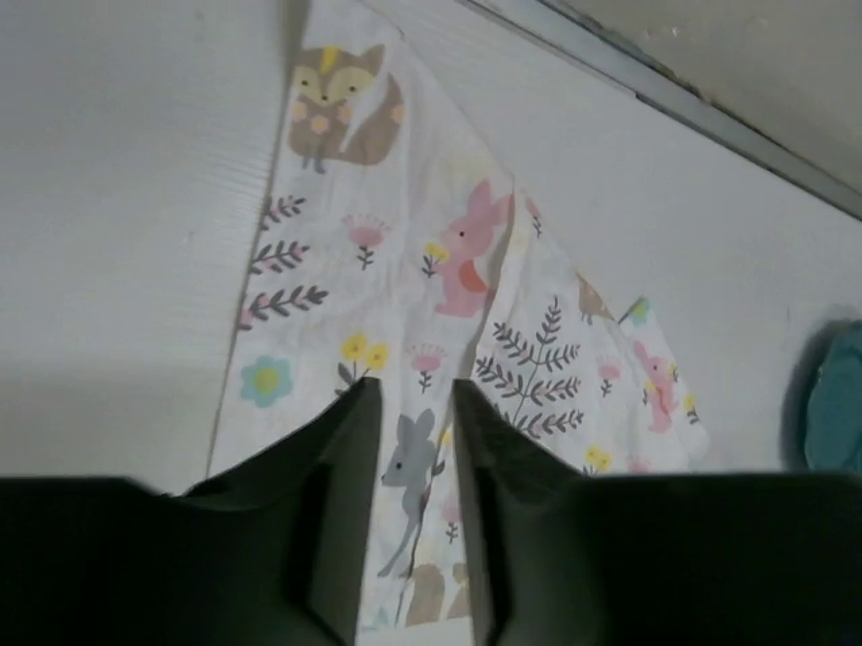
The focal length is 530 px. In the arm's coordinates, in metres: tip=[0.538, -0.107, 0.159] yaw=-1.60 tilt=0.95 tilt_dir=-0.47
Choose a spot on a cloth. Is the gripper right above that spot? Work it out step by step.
Cloth: pixel (406, 229)
Spot straight below the gripper: (286, 348)
Error right in the image: about 0.067 m
Error up in the image: about 0.063 m
Image right, in the arm's axes = (cos(yaw), sin(yaw)) = (cos(-1.60), sin(-1.60)) = (-0.029, -1.000)
Image up, in the arm's axes = (-sin(yaw), cos(yaw)) = (1.000, -0.029)
Move = error right * image right + error up * image up = 0.067 * (-0.029, -1.000) + 0.063 * (1.000, -0.029) = (0.061, -0.069) m
Goal = tip + move = (0.538, -0.107) + (0.061, -0.069) = (0.599, -0.176) m
Length of the move = sqrt(0.061^2 + (-0.069)^2) = 0.092 m
Lined up (within 0.02 m)? 0.092 >= 0.02, so no
